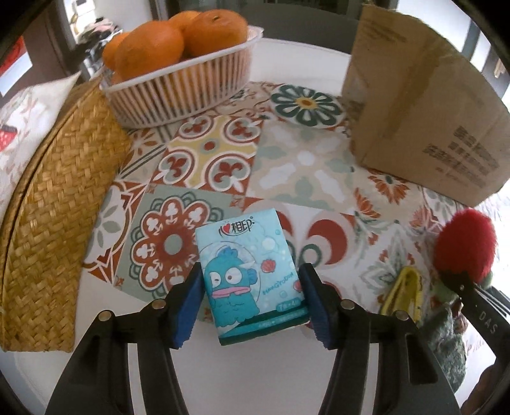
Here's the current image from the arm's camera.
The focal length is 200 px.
Does a 30 millimeters opening suffice to grasp the teal pack across its width? Answer in JSON.
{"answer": false}
For this image, determine the depth of the teal pack. [millimetres] Answer in JSON.
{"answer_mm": 95}
What is the true 3D distance from the white basket at (171, 94) to the teal pack at (255, 297)? [millimetres] Answer in JSON.
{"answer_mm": 194}
